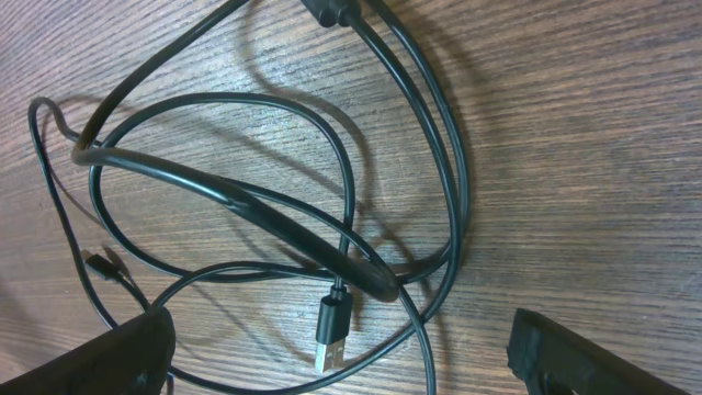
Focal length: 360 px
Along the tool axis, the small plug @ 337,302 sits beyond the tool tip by 2.9 cm.
